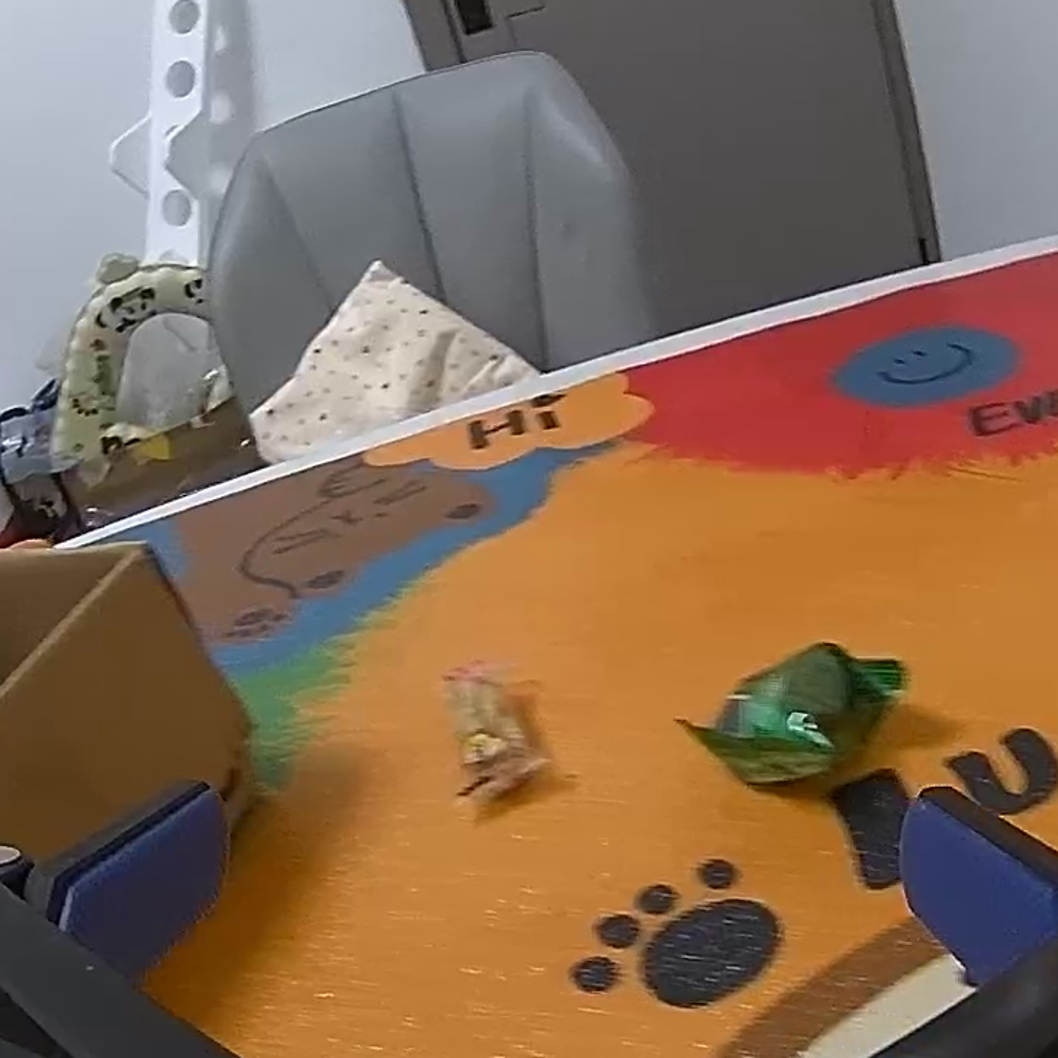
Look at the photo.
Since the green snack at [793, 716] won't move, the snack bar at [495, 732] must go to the right in the image to meet it.
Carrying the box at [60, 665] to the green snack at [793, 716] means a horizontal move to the right in the frame.
